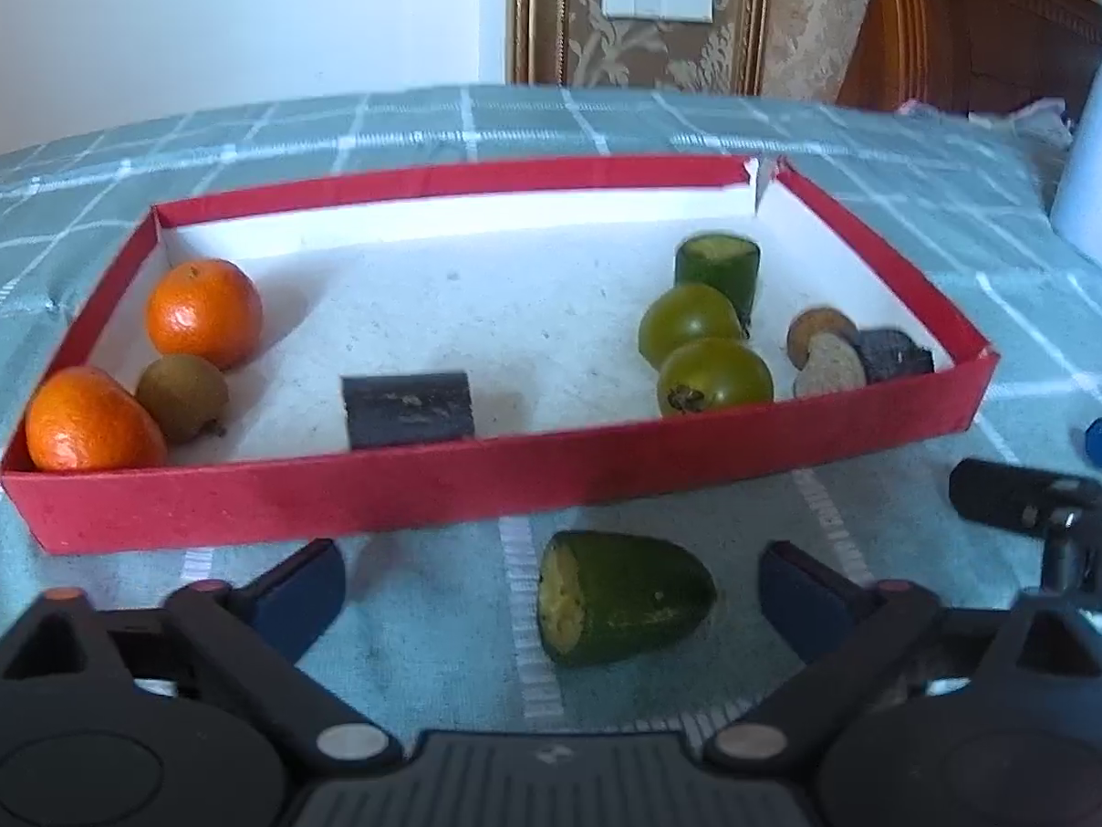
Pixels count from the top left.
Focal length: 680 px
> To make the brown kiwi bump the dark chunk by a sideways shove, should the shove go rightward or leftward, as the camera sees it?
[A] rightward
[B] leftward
[A]
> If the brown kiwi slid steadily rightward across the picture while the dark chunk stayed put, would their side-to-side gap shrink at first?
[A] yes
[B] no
[A]
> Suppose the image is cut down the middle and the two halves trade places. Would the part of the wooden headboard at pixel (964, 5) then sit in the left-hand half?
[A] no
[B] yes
[B]
